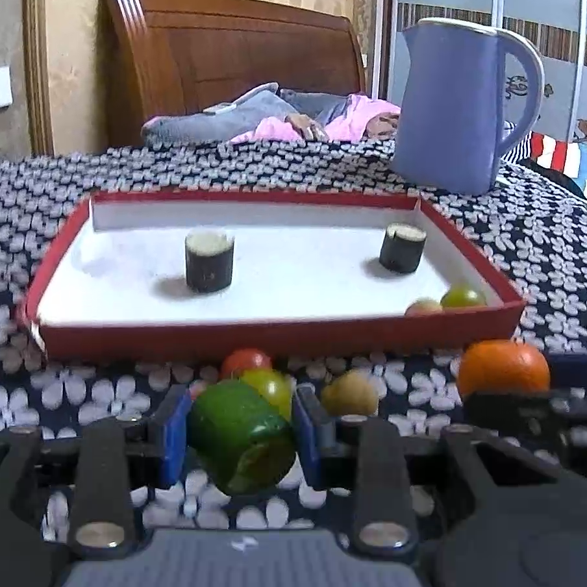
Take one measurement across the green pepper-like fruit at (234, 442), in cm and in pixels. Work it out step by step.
Physical size ~ 2.6 cm
Endpoints: (206, 470), (273, 404)
Apparent size = sqrt((273 - 206)**2 + (470 - 404)**2) = 94 px
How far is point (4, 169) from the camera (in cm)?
62.6
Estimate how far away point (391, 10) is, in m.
3.125
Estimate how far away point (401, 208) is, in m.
0.442
